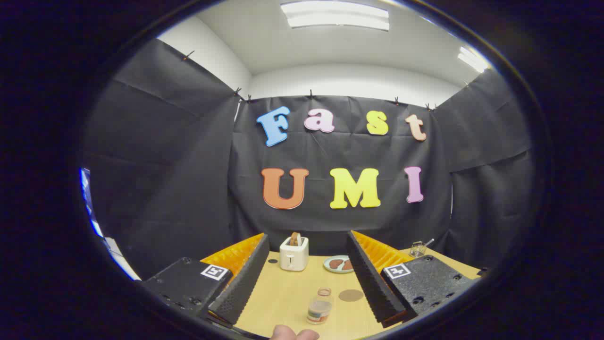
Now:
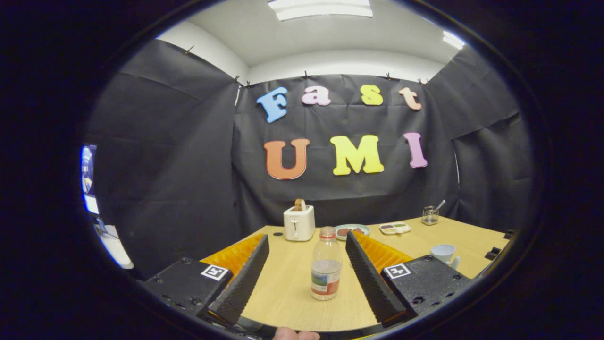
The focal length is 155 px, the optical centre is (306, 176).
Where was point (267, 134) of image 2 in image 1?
[265, 159]
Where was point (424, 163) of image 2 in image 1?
[420, 198]
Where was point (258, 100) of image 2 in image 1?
[259, 119]
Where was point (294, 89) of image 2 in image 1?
[297, 109]
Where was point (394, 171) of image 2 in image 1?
[390, 205]
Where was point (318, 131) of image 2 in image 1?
[318, 160]
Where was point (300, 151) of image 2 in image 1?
[298, 182]
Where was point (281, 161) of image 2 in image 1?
[279, 190]
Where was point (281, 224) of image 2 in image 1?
[276, 250]
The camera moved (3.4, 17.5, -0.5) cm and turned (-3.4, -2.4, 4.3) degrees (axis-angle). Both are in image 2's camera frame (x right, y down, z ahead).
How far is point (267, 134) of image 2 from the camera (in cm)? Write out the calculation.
Same point in image 1: (265, 159)
Lens distortion: too large to triangulate
Estimated depth ≈ 111.1 cm
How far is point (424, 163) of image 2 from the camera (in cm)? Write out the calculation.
Same point in image 1: (420, 198)
Lens distortion: too large to triangulate
Estimated depth ≈ 91.3 cm
